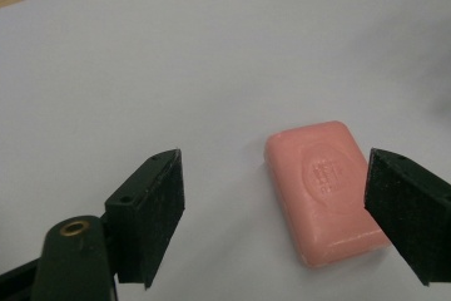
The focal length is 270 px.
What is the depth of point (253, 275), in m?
0.145
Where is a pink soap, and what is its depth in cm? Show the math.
Position in the image: (316, 161)
Edge pixels: (305, 127), (346, 257)
Size in the image = √((346 − 305)² + (257 − 127)²) = 136 px
Real size ≈ 7.4 cm
Depth = focal length × real size / size in the image = 270 × 7.4 / 136 = 14.7 cm
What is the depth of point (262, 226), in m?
0.159
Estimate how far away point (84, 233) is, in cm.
6.2
